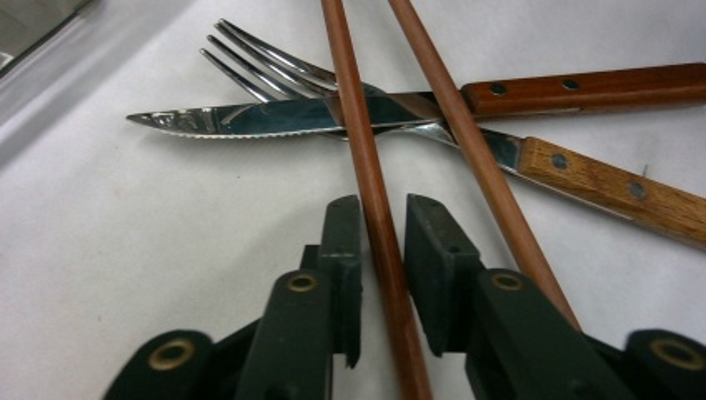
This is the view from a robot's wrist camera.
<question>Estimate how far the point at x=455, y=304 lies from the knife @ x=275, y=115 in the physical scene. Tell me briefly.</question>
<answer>Going straight from the knife @ x=275, y=115 to the point at x=455, y=304 covers 7.5 cm.</answer>
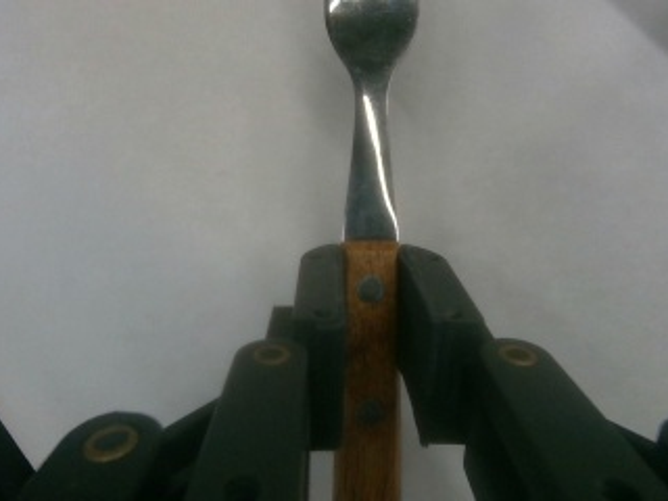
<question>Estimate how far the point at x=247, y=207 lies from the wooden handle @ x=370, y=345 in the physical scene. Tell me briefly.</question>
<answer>Going straight from the wooden handle @ x=370, y=345 to the point at x=247, y=207 covers 6.4 cm.</answer>
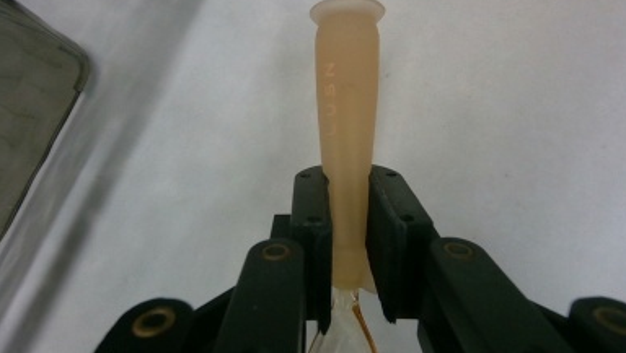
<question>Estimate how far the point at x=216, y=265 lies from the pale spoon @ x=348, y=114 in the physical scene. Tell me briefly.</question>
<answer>Going straight from the pale spoon @ x=348, y=114 to the point at x=216, y=265 covers 7.2 cm.</answer>
